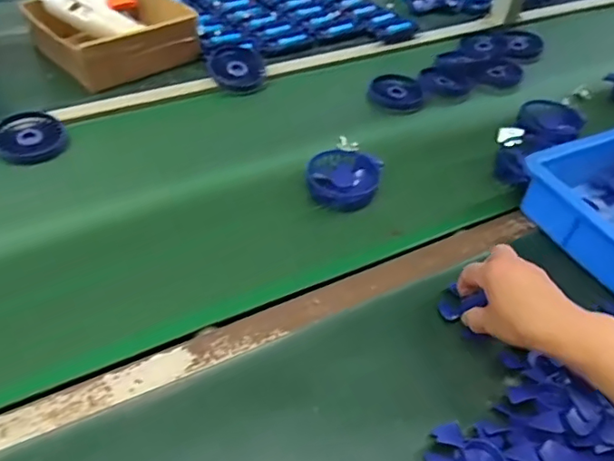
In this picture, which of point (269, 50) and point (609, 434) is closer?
point (609, 434)

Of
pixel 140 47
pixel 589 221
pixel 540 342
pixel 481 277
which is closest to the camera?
pixel 540 342

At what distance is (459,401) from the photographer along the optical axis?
495mm

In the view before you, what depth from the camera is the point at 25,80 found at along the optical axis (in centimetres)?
90.6

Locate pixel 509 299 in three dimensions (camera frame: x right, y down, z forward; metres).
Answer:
(0.174, 0.061, 0.476)

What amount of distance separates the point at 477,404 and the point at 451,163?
16.98 inches

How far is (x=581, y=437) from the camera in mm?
447

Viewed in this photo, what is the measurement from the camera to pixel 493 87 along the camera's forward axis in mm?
916

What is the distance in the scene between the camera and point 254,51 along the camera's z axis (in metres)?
0.88

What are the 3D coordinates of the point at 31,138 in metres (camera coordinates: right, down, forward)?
(-0.359, -0.119, 0.717)

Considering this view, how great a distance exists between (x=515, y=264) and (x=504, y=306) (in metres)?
0.04

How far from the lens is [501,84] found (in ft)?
3.01

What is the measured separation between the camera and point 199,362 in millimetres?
496

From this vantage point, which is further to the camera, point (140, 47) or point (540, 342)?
point (140, 47)

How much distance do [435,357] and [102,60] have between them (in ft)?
2.01

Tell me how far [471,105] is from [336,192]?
0.38 metres

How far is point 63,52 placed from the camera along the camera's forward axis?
2.590ft

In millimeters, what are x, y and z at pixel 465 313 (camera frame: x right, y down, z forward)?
(153, 81, 530)

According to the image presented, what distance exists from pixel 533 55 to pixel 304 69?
1.392 feet

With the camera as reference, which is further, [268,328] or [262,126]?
[262,126]

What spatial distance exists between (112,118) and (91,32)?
193 mm

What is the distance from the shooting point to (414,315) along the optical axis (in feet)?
1.75

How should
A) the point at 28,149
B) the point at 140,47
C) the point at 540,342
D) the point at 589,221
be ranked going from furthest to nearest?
the point at 140,47 → the point at 28,149 → the point at 589,221 → the point at 540,342
